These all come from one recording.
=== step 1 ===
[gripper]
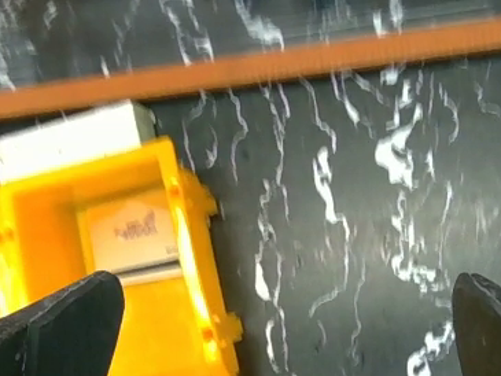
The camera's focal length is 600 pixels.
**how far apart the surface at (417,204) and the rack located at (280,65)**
13.8cm.

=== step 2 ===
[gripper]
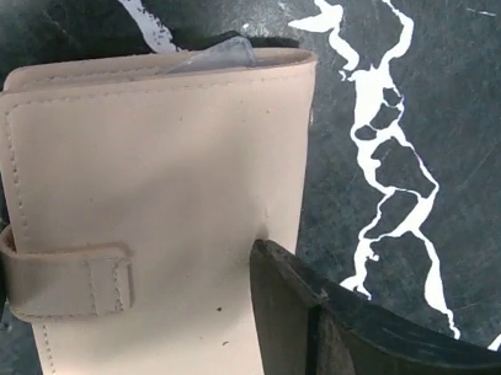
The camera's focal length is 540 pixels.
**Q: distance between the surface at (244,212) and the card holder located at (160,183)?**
2.4cm.

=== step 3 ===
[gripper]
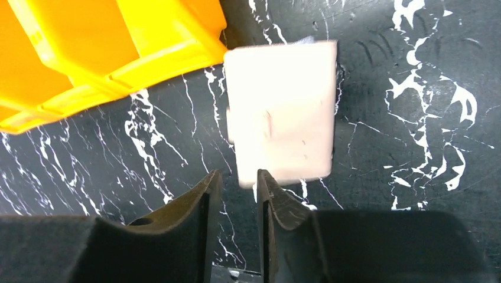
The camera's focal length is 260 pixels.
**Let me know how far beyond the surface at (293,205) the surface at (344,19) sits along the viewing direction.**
8.3cm.

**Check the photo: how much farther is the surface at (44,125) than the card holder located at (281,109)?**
23.6cm.

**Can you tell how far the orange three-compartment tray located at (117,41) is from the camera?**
22.6cm.

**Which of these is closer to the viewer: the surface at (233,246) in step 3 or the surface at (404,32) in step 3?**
The surface at (404,32) in step 3.

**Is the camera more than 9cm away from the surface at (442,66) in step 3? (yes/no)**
Yes.

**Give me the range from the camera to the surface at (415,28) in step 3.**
15.9cm.

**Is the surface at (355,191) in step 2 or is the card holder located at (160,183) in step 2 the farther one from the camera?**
The surface at (355,191) in step 2.

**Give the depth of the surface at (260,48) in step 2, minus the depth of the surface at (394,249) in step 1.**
-27.3cm.

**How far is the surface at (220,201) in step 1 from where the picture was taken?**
44.5cm.

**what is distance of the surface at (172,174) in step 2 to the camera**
12.8cm.

